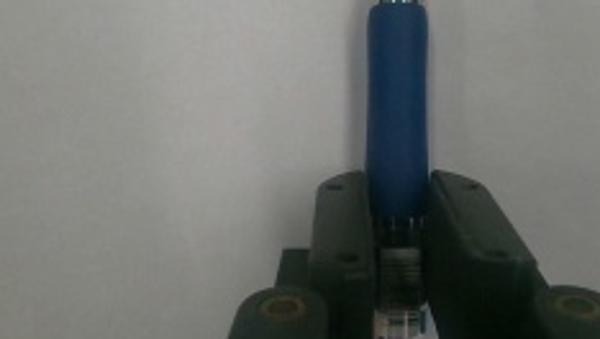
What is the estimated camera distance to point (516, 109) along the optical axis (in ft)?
0.359

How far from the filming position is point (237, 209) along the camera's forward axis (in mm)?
108

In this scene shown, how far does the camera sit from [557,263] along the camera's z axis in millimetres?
109

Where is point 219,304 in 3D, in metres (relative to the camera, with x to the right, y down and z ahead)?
(-0.015, 0.026, 0.108)

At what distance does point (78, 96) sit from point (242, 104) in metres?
0.031

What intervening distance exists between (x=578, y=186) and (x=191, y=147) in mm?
78

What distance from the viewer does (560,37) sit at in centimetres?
11.0

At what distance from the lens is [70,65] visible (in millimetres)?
108

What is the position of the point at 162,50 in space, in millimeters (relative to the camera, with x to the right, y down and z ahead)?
(-26, -23, 109)

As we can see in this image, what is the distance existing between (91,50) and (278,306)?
6.8 cm

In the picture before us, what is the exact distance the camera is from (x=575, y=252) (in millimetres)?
109

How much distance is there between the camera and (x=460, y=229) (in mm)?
72

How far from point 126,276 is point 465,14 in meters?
0.083

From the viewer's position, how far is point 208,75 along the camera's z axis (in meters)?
0.109

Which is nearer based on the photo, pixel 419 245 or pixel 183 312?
pixel 419 245

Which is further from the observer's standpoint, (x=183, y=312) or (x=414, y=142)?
(x=183, y=312)
